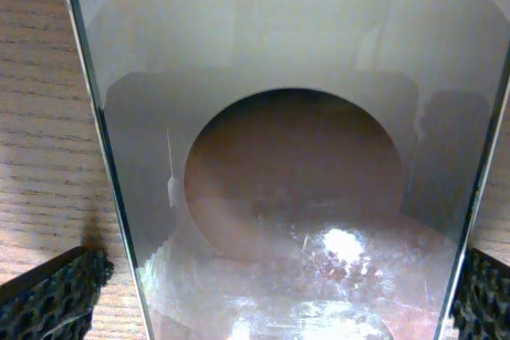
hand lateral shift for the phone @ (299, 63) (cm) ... 0.5 right
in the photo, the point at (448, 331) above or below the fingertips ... below
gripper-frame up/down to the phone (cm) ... 5.5 up
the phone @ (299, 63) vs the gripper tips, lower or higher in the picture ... higher
